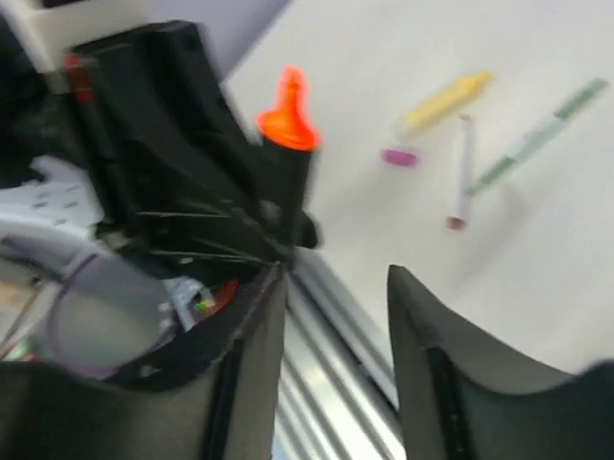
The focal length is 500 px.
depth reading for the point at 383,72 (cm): 53
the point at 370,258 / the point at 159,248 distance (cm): 24
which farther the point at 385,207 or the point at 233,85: point at 233,85
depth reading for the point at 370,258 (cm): 45
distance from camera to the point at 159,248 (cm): 25
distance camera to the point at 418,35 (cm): 52
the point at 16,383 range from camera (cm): 4
